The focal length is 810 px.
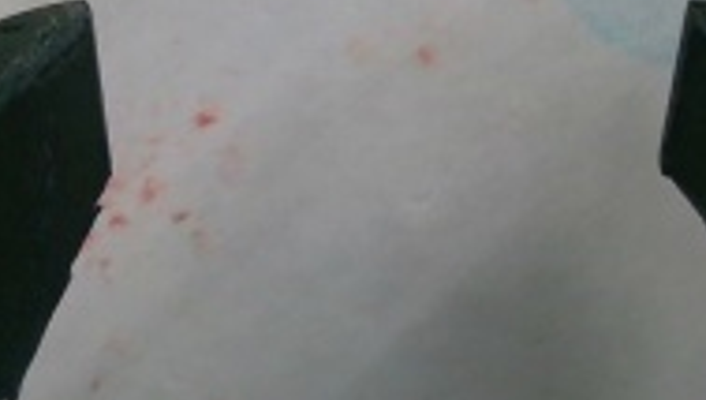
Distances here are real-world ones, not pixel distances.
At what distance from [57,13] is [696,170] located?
0.085 metres

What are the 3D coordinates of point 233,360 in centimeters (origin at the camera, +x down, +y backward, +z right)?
(2.7, -14.0, -2.0)

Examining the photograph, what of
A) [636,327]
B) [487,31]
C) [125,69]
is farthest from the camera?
[125,69]

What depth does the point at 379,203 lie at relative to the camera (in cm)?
14.4

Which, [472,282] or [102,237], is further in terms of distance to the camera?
[102,237]

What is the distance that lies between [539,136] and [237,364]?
6.5 centimetres

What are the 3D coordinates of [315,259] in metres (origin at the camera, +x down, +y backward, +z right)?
(0.010, -0.143, -0.007)

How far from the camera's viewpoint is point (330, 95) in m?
0.157

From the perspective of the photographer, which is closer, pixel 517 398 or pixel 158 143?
pixel 517 398

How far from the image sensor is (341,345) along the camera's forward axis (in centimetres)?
13.6

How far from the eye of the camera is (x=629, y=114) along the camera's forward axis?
0.139 m

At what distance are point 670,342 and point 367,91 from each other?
2.69 inches

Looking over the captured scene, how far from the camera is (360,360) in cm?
13.4

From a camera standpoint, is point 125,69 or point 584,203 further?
point 125,69

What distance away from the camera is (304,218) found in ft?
0.483

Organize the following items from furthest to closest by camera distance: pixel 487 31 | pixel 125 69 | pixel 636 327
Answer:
pixel 125 69, pixel 487 31, pixel 636 327

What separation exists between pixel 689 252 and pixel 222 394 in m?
0.078

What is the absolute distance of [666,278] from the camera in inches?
4.99

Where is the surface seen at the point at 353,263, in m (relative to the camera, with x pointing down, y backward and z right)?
(0.011, -0.141, 0.000)

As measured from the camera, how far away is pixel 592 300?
12.8 cm

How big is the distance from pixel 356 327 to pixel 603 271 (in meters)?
0.040

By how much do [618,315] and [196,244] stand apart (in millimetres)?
74

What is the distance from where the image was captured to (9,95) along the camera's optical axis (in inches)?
3.28
